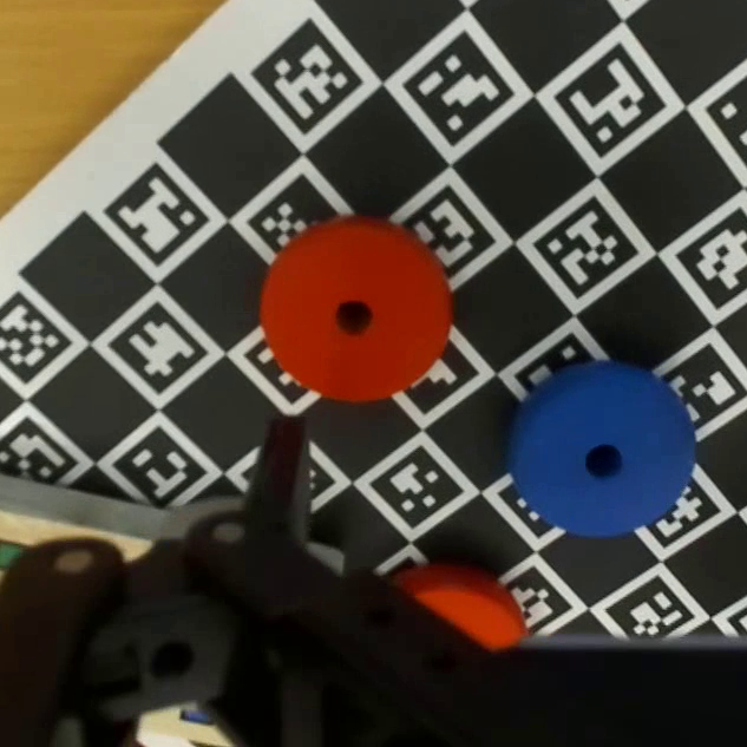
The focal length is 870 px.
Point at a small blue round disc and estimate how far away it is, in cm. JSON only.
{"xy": [603, 449], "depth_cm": 18.0}
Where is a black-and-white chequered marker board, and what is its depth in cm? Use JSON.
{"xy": [690, 181], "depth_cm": 16.5}
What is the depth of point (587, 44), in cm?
15.7
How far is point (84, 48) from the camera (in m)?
0.17
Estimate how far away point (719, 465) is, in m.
0.19
